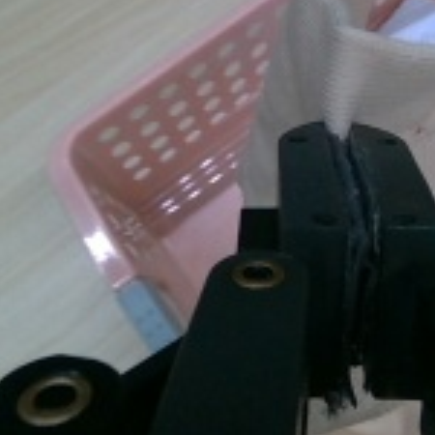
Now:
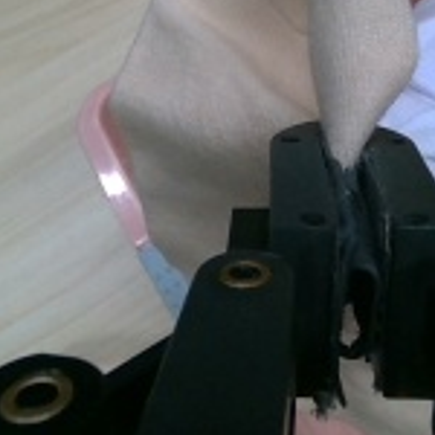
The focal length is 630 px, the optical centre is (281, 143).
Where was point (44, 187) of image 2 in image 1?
[29, 233]
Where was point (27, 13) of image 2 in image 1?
[1, 57]
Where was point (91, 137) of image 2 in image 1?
[62, 179]
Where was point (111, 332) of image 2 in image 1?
hidden
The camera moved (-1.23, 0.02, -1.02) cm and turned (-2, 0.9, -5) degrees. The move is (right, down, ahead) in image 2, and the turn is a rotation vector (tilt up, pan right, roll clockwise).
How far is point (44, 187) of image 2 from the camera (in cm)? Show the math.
In image 1: (29, 233)
Lens distortion: small
Without the rotation = (29, 233) rotated by (2, -0.9, 5) degrees = (12, 188)
Parallax in x = 12 − 44 = -32 px
Pixels from centre = 12 − 281 = -269 px
Depth = (focal length × move right − pixels from centre × move ahead) ÷ parallax = (630 × (-1.23) − (-269) × (-1.02)) ÷ (-32) = (-774.9 − 274.38) ÷ (-32) = -1049.28 ÷ (-32) = 32.8 cm
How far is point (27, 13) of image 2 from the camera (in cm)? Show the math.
In image 1: (1, 57)
Lens distortion: small
Without the rotation = (1, 57) rotated by (2, -0.9, 5) degrees = (-3, 9)
Parallax in x = -3 − 27 = -30 px
Pixels from centre = -3 − 281 = -284 px
Depth = (focal length × move right − pixels from centre × move ahead) ÷ parallax = (630 × (-1.23) − (-284) × (-1.02)) ÷ (-30) = (-774.9 − 289.68) ÷ (-30) = -1064.58 ÷ (-30) = 35.5 cm
